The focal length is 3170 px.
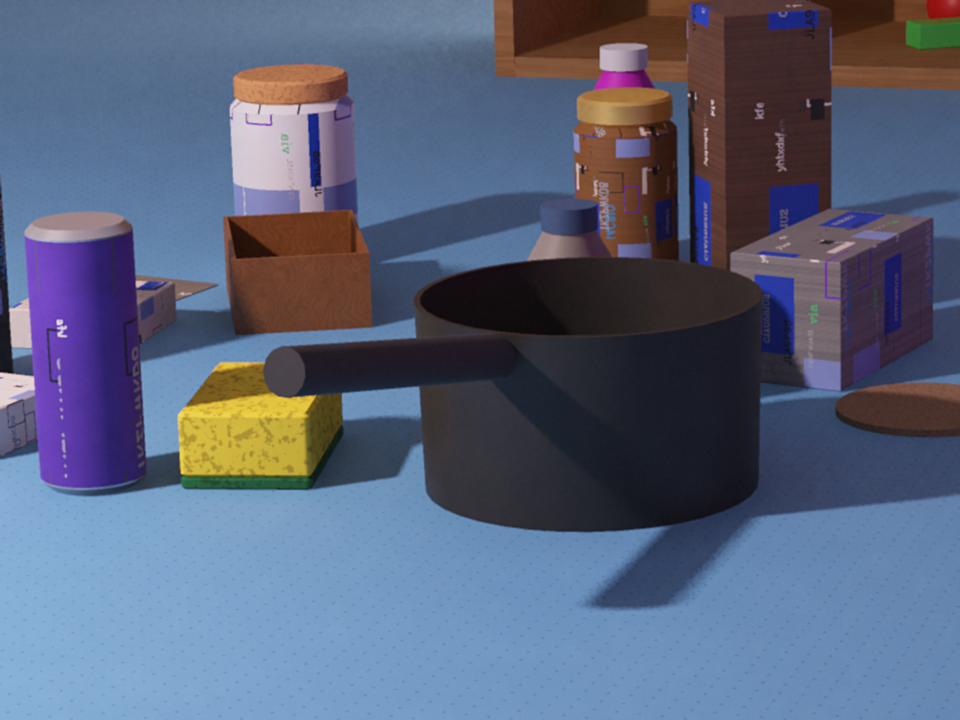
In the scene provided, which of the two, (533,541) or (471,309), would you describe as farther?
(471,309)

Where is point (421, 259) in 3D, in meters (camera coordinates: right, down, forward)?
(-0.038, -0.066, 2.070)

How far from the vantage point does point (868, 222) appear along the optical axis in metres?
1.798

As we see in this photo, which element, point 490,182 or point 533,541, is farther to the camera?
point 490,182

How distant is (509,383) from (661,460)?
80 mm

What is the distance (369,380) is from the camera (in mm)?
1374

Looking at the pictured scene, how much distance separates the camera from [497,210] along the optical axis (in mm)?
2215

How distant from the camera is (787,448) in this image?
1.616 meters

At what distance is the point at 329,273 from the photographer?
1881mm

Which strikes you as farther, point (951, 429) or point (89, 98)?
point (89, 98)

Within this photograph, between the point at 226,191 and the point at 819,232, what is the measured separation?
2.142 ft

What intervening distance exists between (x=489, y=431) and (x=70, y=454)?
21.8 cm

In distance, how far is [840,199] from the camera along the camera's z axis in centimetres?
221.7

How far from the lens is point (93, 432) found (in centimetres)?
156.0

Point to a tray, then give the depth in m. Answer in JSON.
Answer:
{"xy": [297, 279], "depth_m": 1.880}

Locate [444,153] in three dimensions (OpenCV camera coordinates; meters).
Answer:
(-0.027, -0.158, 2.428)

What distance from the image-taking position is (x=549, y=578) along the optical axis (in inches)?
56.08

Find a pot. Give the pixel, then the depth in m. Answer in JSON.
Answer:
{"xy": [570, 395], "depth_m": 1.472}

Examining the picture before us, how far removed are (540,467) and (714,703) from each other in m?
0.245
